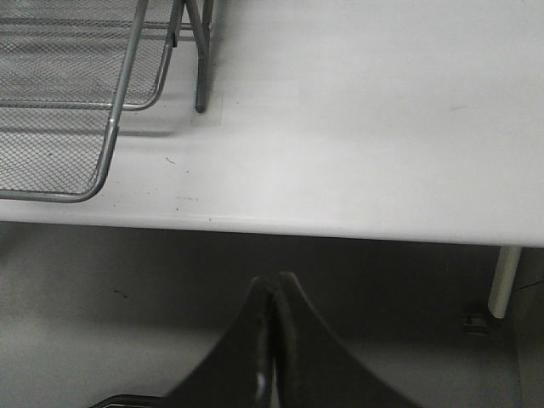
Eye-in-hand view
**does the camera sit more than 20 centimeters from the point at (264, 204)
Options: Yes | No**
Yes

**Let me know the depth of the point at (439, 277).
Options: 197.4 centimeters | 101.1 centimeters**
101.1 centimeters

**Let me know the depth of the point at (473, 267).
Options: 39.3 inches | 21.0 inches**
39.3 inches

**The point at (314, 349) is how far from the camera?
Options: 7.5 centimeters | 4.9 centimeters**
7.5 centimeters

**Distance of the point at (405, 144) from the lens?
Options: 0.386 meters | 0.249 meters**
0.386 meters

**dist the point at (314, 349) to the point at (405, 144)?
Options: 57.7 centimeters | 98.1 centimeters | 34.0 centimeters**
34.0 centimeters

